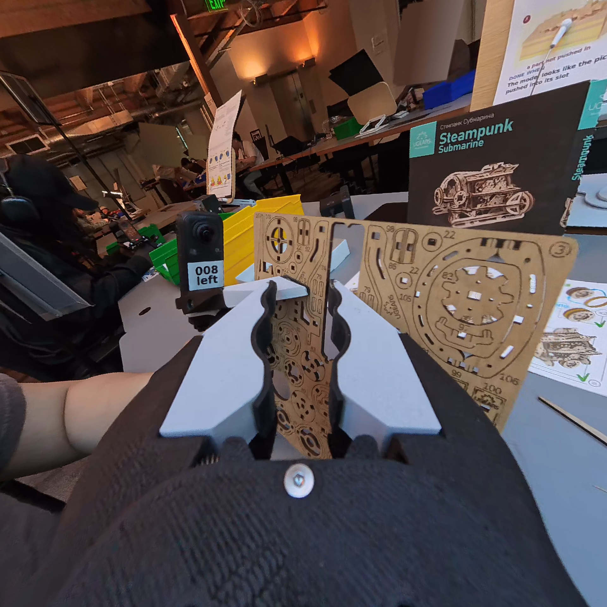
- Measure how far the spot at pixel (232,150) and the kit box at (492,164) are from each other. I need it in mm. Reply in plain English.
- Measured point to point, the spot at pixel (232,150) and the kit box at (492,164) are 1093 millimetres apart.
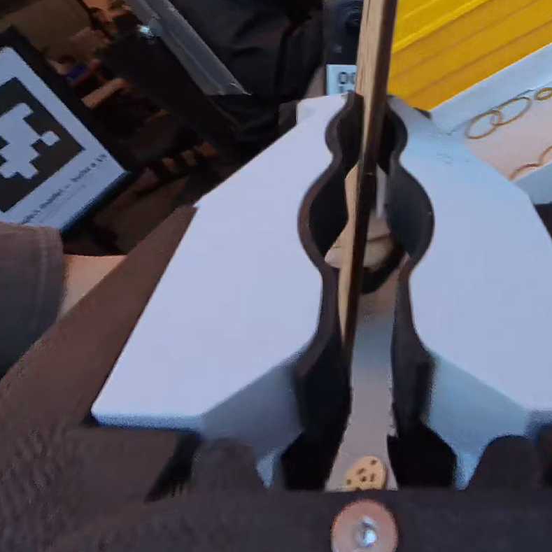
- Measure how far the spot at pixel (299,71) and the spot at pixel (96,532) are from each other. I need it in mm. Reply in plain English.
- Measured point to point, the spot at pixel (299,71) and the spot at pixel (96,532) are 1116 millimetres apart.
